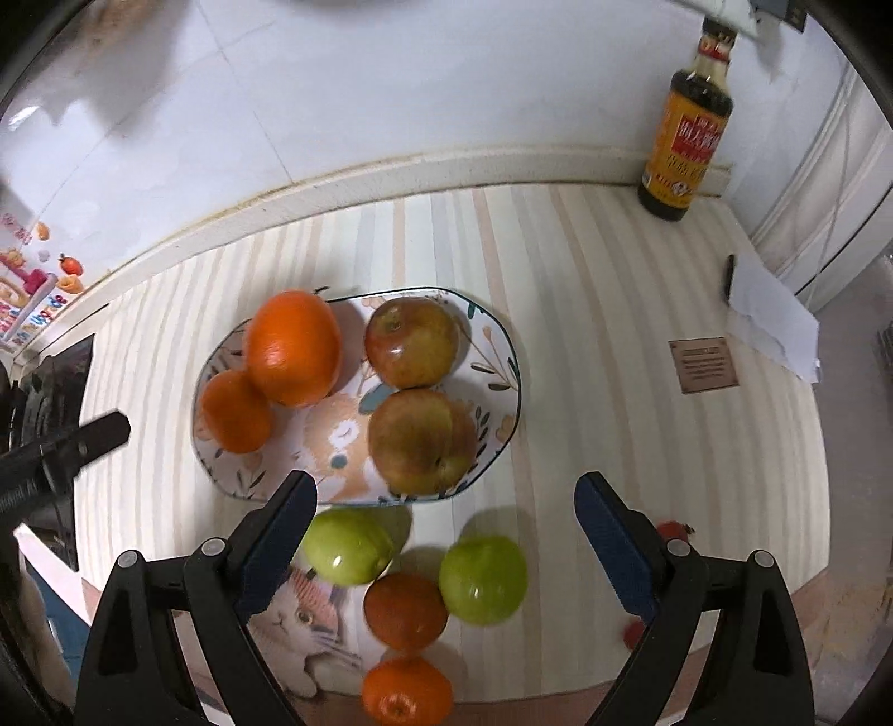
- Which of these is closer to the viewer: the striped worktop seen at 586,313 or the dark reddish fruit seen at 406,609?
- The dark reddish fruit
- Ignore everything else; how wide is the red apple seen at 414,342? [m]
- 0.062m
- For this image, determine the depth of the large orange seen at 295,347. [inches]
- 8.2in
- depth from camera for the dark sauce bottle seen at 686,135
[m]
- 0.198m
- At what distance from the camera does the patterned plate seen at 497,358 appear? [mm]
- 245mm
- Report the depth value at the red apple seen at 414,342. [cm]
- 21.1cm
